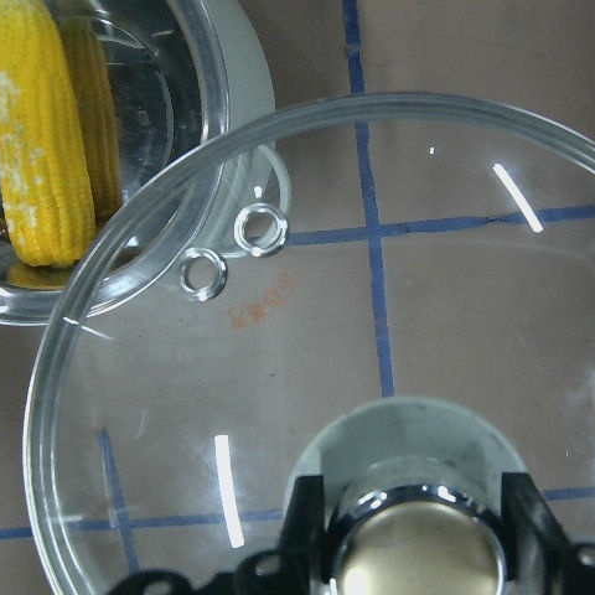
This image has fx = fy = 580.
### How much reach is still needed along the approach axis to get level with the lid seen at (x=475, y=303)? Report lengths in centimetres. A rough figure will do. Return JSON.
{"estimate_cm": 30}

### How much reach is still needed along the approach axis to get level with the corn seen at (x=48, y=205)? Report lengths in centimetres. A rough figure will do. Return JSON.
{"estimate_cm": 21}

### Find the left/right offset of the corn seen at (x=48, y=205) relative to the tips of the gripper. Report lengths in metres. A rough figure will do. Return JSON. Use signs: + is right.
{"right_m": -0.21}

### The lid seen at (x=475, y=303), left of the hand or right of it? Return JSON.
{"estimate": "right"}

